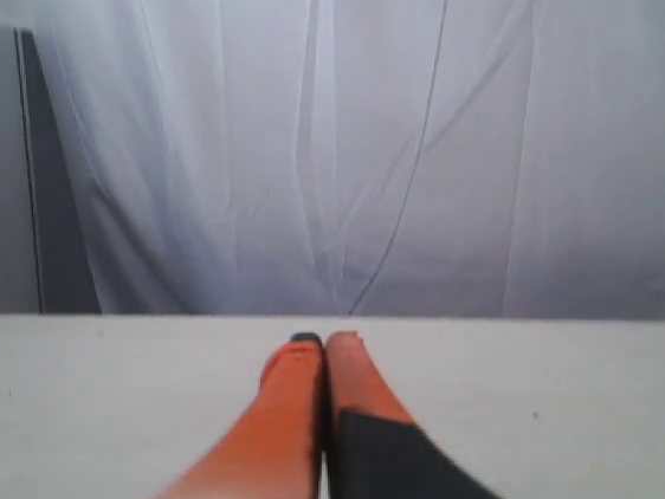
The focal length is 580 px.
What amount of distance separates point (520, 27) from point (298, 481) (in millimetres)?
783

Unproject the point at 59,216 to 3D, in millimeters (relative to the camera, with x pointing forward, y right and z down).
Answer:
(961, -452, -54)

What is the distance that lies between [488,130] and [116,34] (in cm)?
51.2

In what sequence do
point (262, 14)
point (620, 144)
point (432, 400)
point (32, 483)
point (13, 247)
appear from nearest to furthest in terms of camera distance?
point (32, 483), point (432, 400), point (262, 14), point (620, 144), point (13, 247)

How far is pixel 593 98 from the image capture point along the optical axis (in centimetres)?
78.3

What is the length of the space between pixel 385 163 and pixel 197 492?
2.499 ft

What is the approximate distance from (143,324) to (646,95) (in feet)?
2.326

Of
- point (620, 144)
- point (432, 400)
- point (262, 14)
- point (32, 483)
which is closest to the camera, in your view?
point (32, 483)

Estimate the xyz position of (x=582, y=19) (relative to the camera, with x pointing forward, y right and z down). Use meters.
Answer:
(0.744, 0.319, -0.294)

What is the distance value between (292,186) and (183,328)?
0.839 ft

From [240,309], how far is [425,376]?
14.21 inches

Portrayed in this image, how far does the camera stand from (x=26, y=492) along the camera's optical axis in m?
0.427

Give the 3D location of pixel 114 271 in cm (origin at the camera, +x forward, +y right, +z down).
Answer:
(95.0, -35.6, 3.5)

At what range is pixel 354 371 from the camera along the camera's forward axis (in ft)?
0.321

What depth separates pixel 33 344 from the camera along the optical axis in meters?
0.617

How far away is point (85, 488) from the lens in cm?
43.5

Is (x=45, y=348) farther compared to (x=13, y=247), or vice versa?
(x=13, y=247)

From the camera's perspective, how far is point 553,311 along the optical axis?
2.956 feet

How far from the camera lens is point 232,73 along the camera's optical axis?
75.6cm

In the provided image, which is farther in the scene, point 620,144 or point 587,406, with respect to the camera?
point 620,144

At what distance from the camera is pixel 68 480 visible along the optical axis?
17.37 inches

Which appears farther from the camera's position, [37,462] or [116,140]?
[116,140]

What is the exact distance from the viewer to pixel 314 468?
0.252ft
